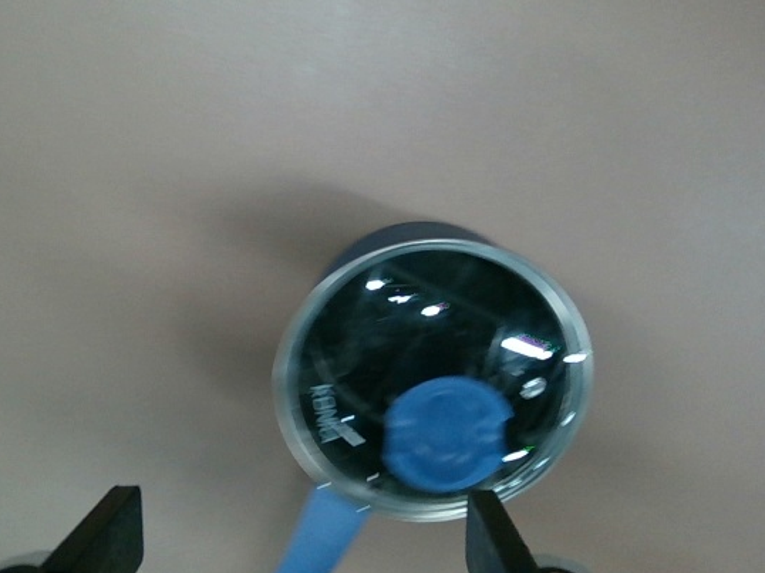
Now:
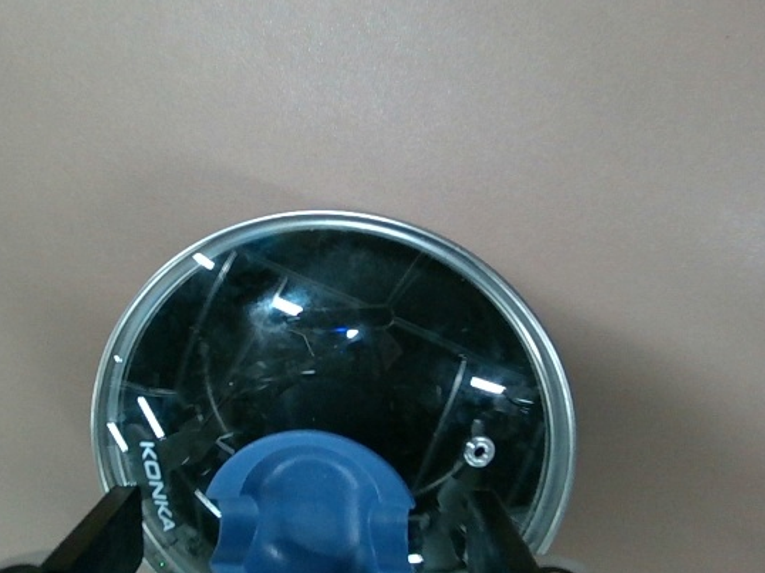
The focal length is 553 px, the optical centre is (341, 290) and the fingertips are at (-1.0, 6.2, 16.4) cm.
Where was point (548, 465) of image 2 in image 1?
[567, 397]
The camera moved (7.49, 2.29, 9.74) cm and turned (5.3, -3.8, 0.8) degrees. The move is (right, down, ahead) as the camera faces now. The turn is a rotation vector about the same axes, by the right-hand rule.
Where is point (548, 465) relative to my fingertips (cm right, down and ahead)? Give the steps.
Match in image 1: (567, 397)
Lens distortion: small
Corrected for the turn = (567, 397) rotated by (-5.3, 3.8, -0.8) degrees = (619, 452)
Parallax in x = 619 − 548 = 71 px
Pixels from centre = 619 − 341 = 278 px
Depth = (focal length × move right − pixels from centre × move ahead) ÷ parallax = (553 × 7.49 − 278 × 9.74) ÷ 71 = (4141.97 − 2707.72) ÷ 71 = 1434.25 ÷ 71 = 20.2 cm
Right of the camera = (x − centre x) × depth ÷ focal length = (548 − 341) × 20.2 ÷ 553 = 7.6 cm
Down from the camera = (y − centre y) × depth ÷ focal length = (465 − 290) × 20.2 ÷ 553 = 6.4 cm
From the fingertips = (right, down, depth) − fingertips = (7.6, 6.4, 20.2) − (-1.0, 6.2, 16.4) = (8.6, 0.2, 3.8) cm
Is that point where the fingertips would close? no
